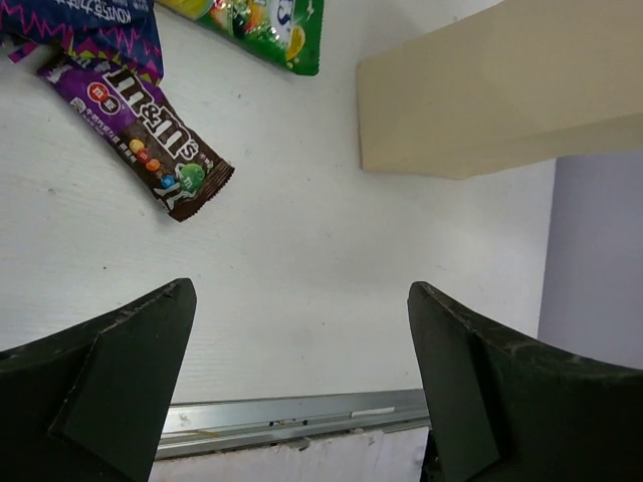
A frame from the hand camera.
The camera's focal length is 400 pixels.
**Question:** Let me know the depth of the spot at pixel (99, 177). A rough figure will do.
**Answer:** 0.26 m.

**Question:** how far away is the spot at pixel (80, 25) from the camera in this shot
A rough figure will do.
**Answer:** 0.20 m.

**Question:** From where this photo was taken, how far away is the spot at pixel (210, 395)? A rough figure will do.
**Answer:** 0.31 m.

